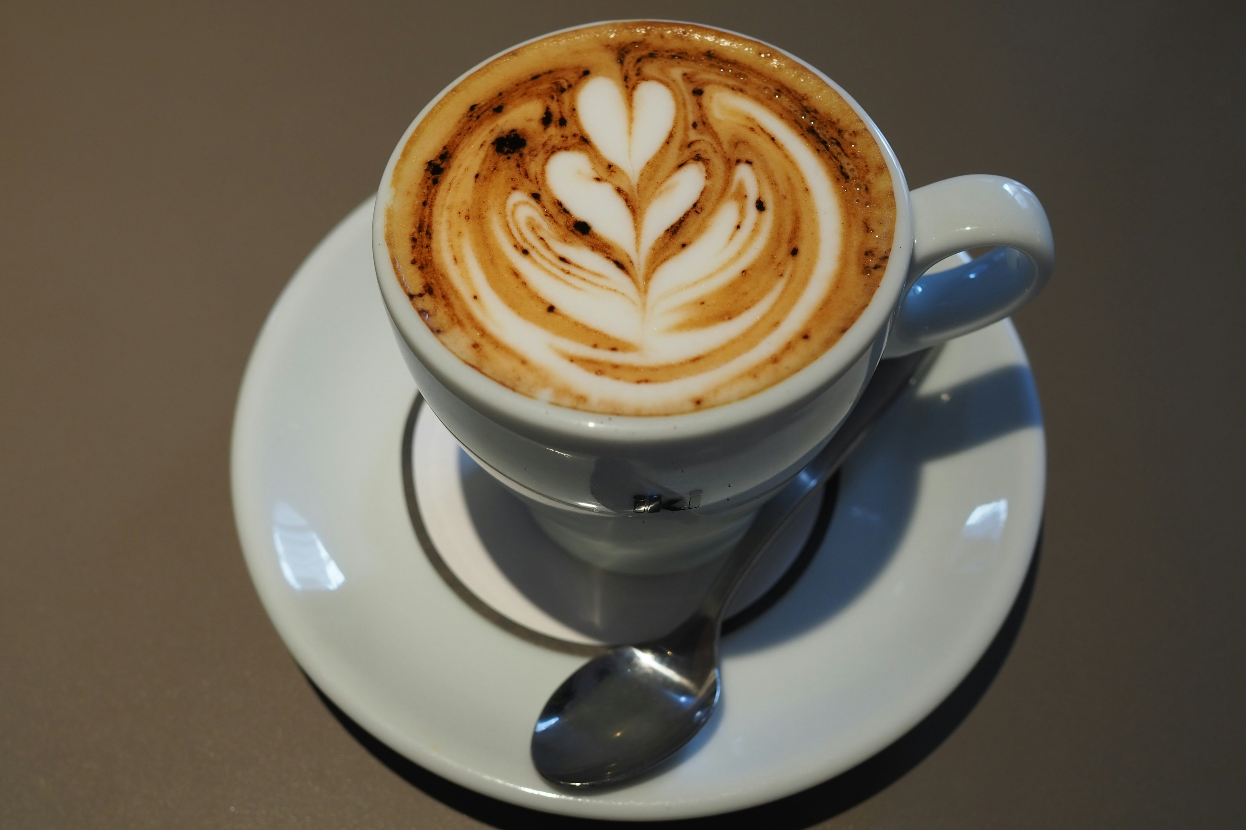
<question>In three-dimensional space, how far apart are the spot at pixel (723,659) and the white saucer seen at (494,680)? Answer in a sentence.</question>
<answer>The straight-line distance between the spot at pixel (723,659) and the white saucer seen at (494,680) is 1.7 inches.</answer>
<question>Estimate the camera's range to the white saucer seen at (494,680). Answer in a sentence.</question>
<answer>The camera's distance to the white saucer seen at (494,680) comes out to 9.4 inches.</answer>
<question>distance camera the cappuccino seen at (639,217)
Answer in a sentence.</question>
<answer>The range from the camera to the cappuccino seen at (639,217) is 8.4 inches.</answer>
<question>State how much farther from the camera the spot at pixel (222,96) is than the metal spoon seen at (685,660). Answer in a sentence.</question>
<answer>The spot at pixel (222,96) is more remote from the camera than the metal spoon seen at (685,660) by 4.2 inches.</answer>
<question>How far from the metal spoon seen at (685,660) is the white ceramic cup seen at (747,432)? Answer in a sentence.</question>
<answer>The Euclidean distance from the white ceramic cup seen at (747,432) to the metal spoon seen at (685,660) measures 2.5 inches.</answer>
